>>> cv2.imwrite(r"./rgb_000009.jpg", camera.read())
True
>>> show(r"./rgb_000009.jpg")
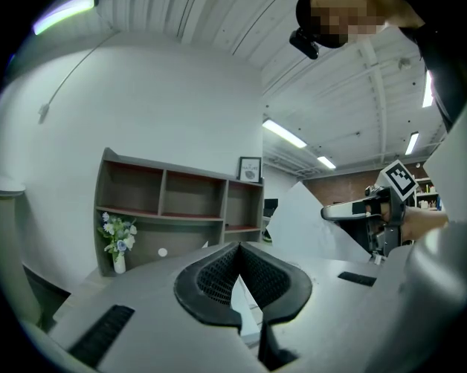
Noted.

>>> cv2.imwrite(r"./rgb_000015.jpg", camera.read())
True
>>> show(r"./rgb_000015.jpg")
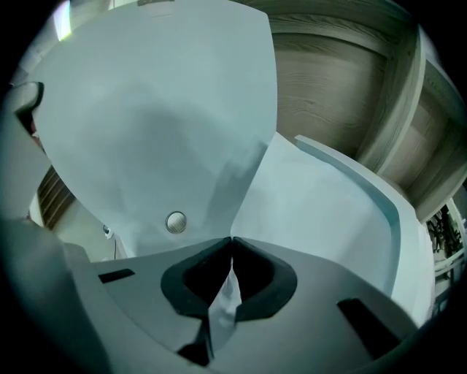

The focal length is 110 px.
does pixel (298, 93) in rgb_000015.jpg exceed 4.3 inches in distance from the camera yes
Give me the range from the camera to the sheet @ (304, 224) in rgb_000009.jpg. 7.2 inches
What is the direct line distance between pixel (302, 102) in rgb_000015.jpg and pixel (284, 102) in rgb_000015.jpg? 2.0 inches
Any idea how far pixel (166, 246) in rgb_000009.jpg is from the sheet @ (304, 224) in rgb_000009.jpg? 26.3 inches
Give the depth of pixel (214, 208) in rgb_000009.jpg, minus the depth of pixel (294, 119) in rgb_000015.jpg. 16.4 inches
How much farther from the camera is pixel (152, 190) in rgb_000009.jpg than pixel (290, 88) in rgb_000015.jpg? 12.5 inches
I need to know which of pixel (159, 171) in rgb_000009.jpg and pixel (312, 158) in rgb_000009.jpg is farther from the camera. pixel (312, 158) in rgb_000009.jpg
